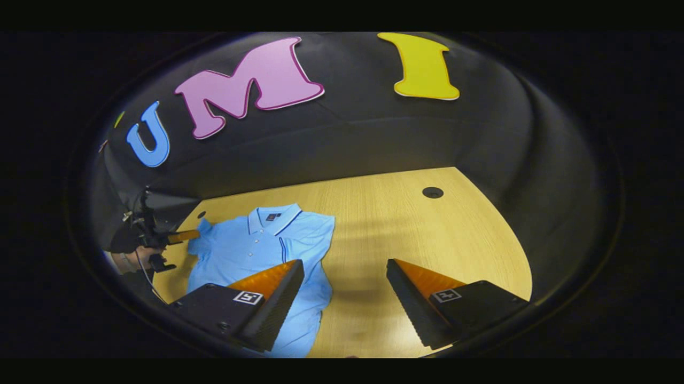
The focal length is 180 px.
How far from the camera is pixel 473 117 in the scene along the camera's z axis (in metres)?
0.332

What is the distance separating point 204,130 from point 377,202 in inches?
21.84

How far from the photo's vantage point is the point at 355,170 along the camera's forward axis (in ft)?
1.720

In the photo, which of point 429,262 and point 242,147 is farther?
point 242,147

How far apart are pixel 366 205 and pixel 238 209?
0.459 metres

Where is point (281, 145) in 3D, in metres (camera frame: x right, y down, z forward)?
(-0.173, -0.161, 0.439)

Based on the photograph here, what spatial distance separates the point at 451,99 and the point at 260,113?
48.6cm

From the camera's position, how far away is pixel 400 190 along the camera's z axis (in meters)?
0.450

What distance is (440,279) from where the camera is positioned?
9.2cm

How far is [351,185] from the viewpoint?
517mm

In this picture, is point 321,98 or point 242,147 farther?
point 242,147

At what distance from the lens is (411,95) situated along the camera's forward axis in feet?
1.022

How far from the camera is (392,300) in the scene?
229 mm

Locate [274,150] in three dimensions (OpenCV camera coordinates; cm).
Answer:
(-19.7, -15.1, 44.9)

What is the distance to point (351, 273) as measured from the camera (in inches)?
11.30

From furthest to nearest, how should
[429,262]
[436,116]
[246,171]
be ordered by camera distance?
[246,171] > [436,116] > [429,262]

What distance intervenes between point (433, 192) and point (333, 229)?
0.281 meters

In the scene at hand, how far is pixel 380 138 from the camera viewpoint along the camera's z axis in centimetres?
42.5

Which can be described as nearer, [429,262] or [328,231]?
[429,262]

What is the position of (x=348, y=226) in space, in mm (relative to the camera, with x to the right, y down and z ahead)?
(12, 80, 384)

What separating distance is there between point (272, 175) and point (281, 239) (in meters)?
0.268

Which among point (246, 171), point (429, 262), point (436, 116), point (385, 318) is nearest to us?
point (385, 318)

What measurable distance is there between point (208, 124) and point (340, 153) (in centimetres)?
41.4
